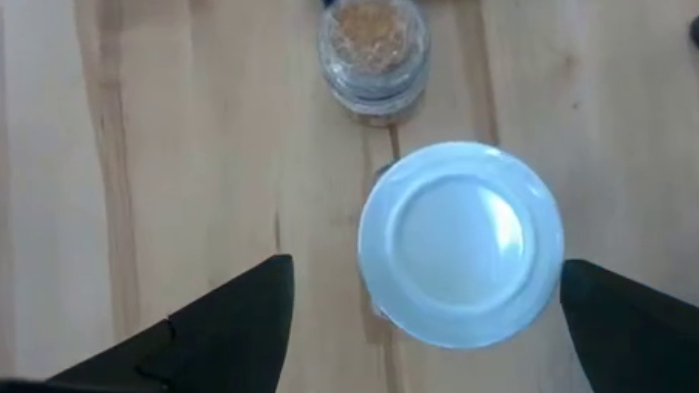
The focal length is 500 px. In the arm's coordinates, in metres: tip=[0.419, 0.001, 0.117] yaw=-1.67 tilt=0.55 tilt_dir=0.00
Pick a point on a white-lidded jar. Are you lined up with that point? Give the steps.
White-lidded jar: pixel (460, 243)
Where the gripper would land: (429, 277)
Offset right in the picture ≈ 0.006 m
Offset up in the picture ≈ 0.008 m
Picture right, in the arm's axes = (cos(yaw), sin(yaw)) = (cos(-1.67), sin(-1.67)) = (-0.099, -0.995)
Picture up, in the arm's axes = (-sin(yaw), cos(yaw)) = (0.995, -0.099)
Move = offset right * picture right + offset up * picture up = 0.006 * (-0.099, -0.995) + 0.008 * (0.995, -0.099) = (0.007, -0.007) m
Target = tip + move = (0.419, 0.001) + (0.007, -0.007) = (0.426, -0.006) m
Distance to move = sqrt(0.007^2 + (-0.007)^2) = 0.010 m
Lined up (within 0.02 m)? 0.010 < 0.02, so yes
